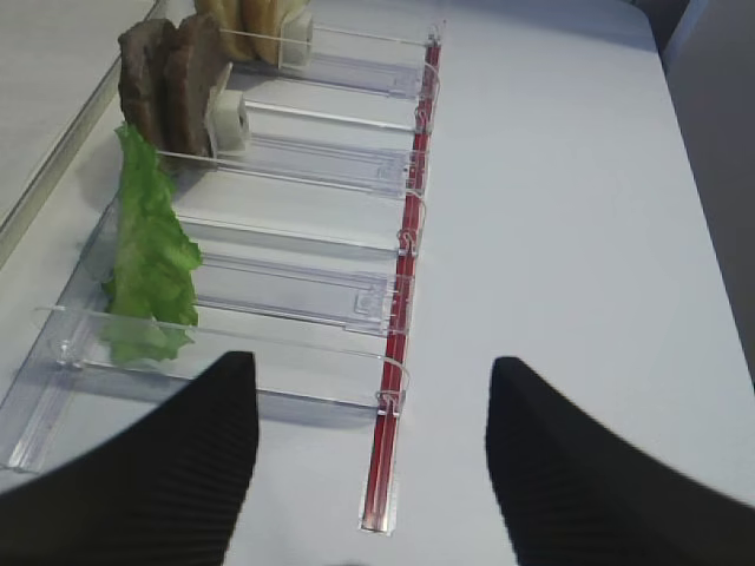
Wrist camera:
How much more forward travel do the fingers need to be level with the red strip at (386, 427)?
13.8cm forward.
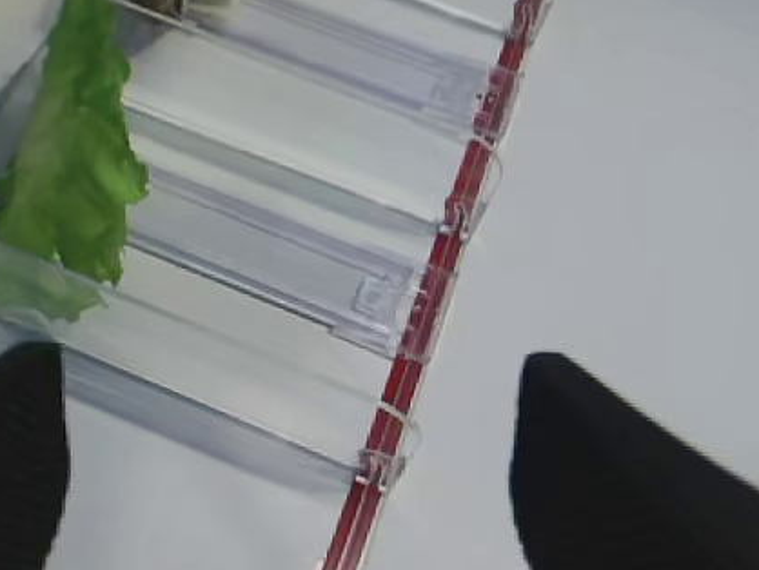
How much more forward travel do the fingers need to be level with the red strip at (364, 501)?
12.9cm forward.
